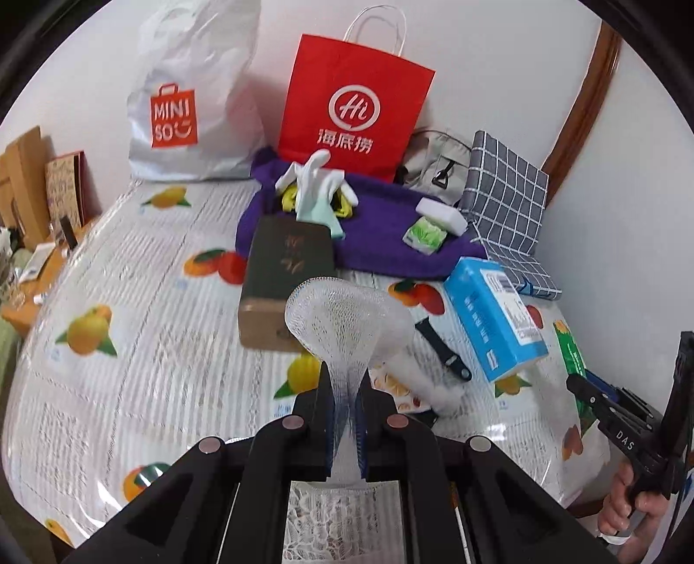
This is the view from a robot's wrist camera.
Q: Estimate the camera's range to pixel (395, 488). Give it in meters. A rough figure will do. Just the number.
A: 0.17
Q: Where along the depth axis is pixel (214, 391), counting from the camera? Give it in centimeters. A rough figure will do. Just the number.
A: 19
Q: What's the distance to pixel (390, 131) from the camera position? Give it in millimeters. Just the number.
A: 418
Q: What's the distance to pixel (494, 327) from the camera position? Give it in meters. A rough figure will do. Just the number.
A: 0.27
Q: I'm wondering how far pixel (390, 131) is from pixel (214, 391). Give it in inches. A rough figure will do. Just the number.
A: 18
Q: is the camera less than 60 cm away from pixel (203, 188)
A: yes
